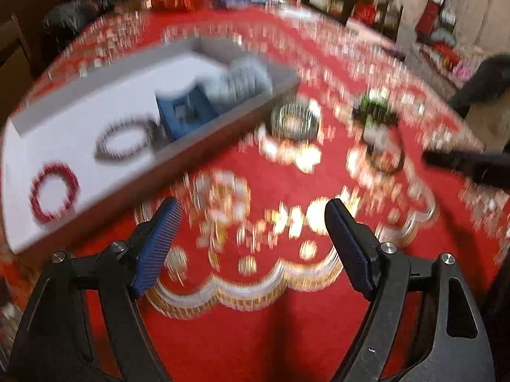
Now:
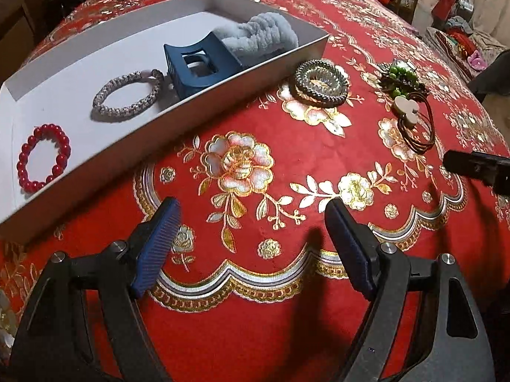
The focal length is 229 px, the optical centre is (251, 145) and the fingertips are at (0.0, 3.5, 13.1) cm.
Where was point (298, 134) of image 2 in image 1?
[272, 169]
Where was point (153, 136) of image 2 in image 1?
[150, 176]
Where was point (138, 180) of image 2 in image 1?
[138, 214]
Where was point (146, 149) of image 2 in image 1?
[144, 188]
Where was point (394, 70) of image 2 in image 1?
[365, 103]
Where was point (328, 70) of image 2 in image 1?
[300, 111]
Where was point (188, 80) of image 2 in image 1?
[177, 129]
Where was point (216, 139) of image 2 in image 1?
[202, 177]
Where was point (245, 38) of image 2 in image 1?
[225, 88]
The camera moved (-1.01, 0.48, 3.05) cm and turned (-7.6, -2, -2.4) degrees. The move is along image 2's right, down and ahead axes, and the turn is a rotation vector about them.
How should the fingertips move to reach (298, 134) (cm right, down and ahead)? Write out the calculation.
Same point in image 1: (272, 169)
Lens distortion: small
With the camera's turn undone = (272, 169) rotated by (7.6, 2, 2.4) degrees = (280, 140)
Shift in x = 280 - 298 = -18 px
Pixels from centre = 280 - 251 = 29 px
Depth = (focal length * move right - pixels from centre * move ahead) / shift = (229 * (-1.01) - 29 * 3.05) / (-18) = (-231.29 - 88.45) / (-18) = -319.74 / (-18) = 17.8 cm
Right of the camera = (x - centre x) * depth / focal length = (298 - 251) * 17.8 / 229 = 3.7 cm
Down from the camera = (y - centre y) * depth / focal length = (134 - 145) * 17.8 / 229 = -0.9 cm
From the fingertips = (right, down, depth) - fingertips = (3.7, -0.9, 17.8) - (0.0, 3.5, 13.1) = (3.7, -4.4, 4.7) cm
Between the fingers? no
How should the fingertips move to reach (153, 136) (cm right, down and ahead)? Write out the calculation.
Same point in image 1: (150, 176)
Lens distortion: small
With the camera's turn undone = (150, 176) rotated by (7.6, 2, 2.4) degrees = (160, 141)
Shift in x = 160 - 153 = 7 px, too small to triangulate
Depth by eye ≈ 13.3 cm
Right of the camera ≈ -6.1 cm
Down from the camera ≈ -0.6 cm
From the fingertips = (right, down, depth) - fingertips = (-6.1, -0.6, 13.3) - (0.0, 3.5, 13.1) = (-6.1, -4.1, 0.2) cm
Between the fingers? no
